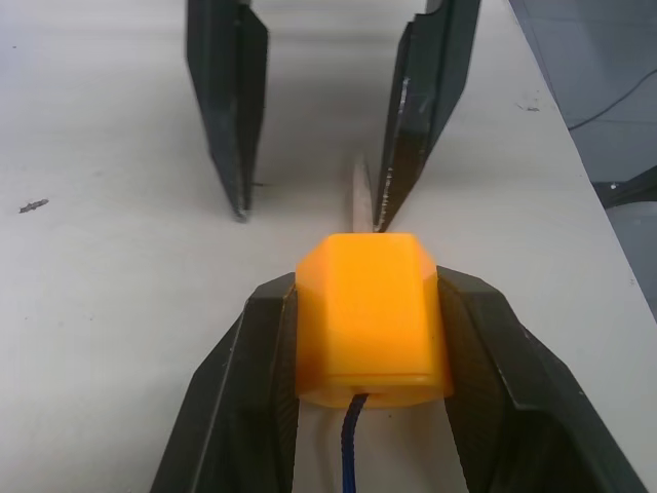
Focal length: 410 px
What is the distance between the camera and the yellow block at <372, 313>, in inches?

About 2.9 inches from the camera.

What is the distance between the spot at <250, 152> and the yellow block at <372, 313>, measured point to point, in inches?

Around 2.1 inches.

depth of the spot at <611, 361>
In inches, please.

Roughly 3.7 inches from the viewpoint.

